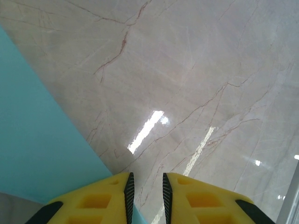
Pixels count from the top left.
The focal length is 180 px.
Along the gripper frame's vertical axis, how far is the thin turquoise paper sheet at (37, 140) from where the gripper points?

up: 0.032m

What's the sideways correction so the jaws line up with the thin turquoise paper sheet at (37, 140)?

left: 0.043m

